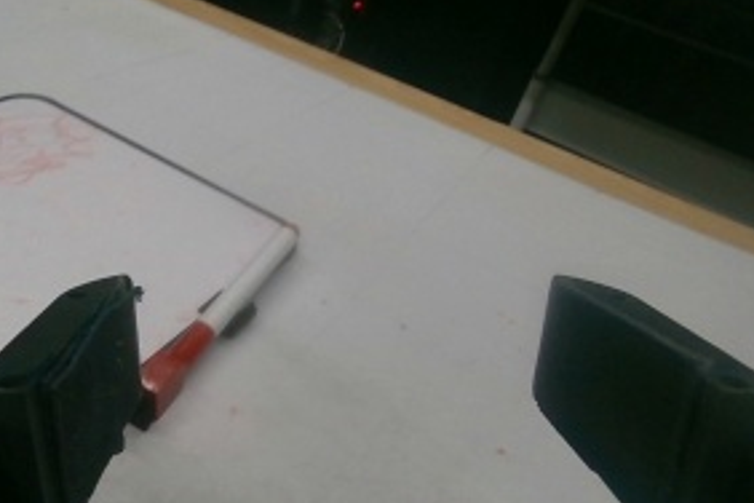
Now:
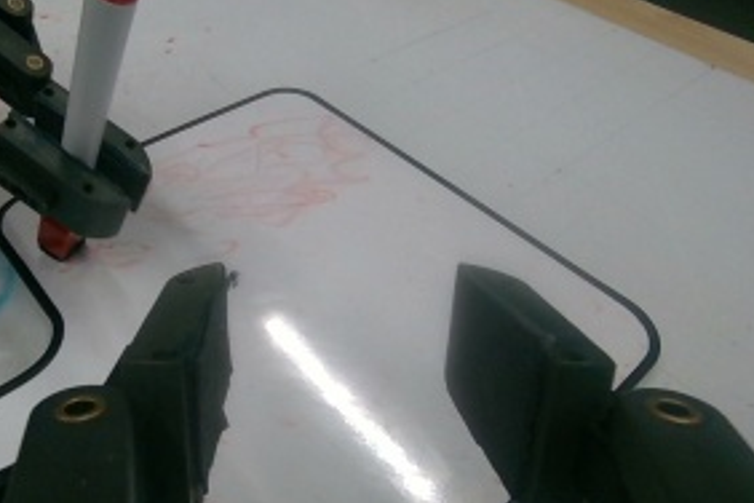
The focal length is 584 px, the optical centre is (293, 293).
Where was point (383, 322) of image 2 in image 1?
[102, 239]
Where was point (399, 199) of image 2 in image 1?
[118, 165]
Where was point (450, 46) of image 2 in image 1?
[164, 70]
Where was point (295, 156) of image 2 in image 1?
[31, 139]
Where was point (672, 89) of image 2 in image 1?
[325, 100]
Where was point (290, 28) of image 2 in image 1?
[27, 52]
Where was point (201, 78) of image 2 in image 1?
out of view
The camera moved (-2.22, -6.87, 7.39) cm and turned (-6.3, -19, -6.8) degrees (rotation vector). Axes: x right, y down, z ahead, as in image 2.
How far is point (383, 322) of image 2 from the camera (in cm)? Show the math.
Same point in image 1: (102, 239)
Lens distortion: small
Corrected for the turn = (102, 239) rotated by (6.3, 19, 6.8) degrees = (311, 167)
Shift in y = 167 − 322 = -155 px
Pixels from centre = 167 − 293 = -126 px
Depth = (focal length × move down − pixels from centre × move ahead) ÷ shift = (584 × (-6.87) − (-126) × 7.39) ÷ (-155) = (-4012.08 − (-931.14)) ÷ (-155) = -3080.94 ÷ (-155) = 19.9 cm
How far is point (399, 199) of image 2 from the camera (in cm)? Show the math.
Same point in image 1: (118, 165)
Lens distortion: small
Corrected for the turn = (118, 165) rotated by (6.3, 19, 6.8) degrees = (334, 93)
Shift in y = 93 − 199 = -106 px
Pixels from centre = 93 − 293 = -200 px
Depth = (focal length × move down − pixels from centre × move ahead) ÷ shift = (584 × (-6.87) − (-200) × 7.39) ÷ (-106) = (-4012.08 − (-1478)) ÷ (-106) = -2534.08 ÷ (-106) = 23.9 cm
